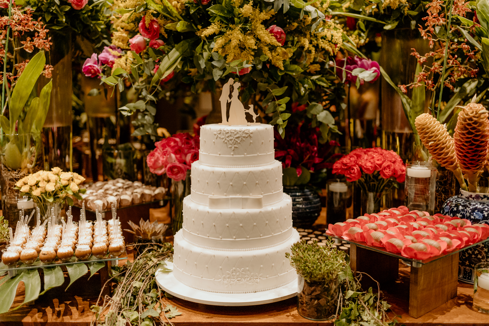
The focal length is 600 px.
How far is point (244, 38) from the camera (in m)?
1.702
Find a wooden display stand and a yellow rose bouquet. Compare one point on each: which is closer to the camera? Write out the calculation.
Wooden display stand: pixel (421, 277), depth ~ 151.4 cm
Yellow rose bouquet: pixel (51, 188), depth ~ 173.7 cm
Depths: 151.4 < 173.7
Closer to the camera: wooden display stand
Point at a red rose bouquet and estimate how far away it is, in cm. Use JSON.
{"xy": [371, 169], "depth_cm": 189.5}
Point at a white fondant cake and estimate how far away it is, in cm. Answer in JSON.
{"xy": [236, 215], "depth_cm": 159.3}
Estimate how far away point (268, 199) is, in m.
1.648
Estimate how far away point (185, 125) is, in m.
2.488
